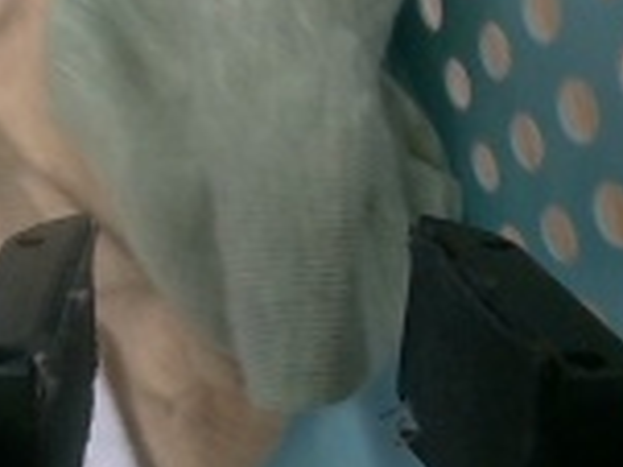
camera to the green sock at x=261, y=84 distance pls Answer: 11.3 cm
